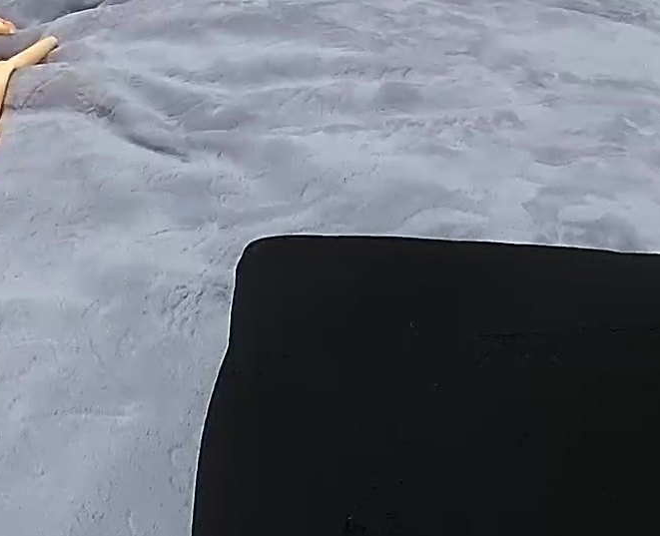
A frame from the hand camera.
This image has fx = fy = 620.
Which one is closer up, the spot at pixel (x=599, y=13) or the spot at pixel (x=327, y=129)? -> the spot at pixel (x=327, y=129)
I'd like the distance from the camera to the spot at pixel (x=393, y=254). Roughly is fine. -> 18 cm
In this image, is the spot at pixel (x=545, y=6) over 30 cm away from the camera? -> yes
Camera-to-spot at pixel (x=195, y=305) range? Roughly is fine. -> 23 cm
